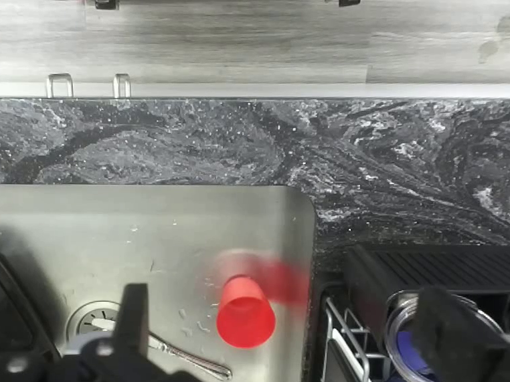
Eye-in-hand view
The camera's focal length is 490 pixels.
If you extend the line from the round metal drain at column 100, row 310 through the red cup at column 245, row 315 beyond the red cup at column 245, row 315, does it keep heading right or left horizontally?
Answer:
Right.
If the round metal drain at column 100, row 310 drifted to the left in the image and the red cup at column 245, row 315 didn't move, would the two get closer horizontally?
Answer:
No.
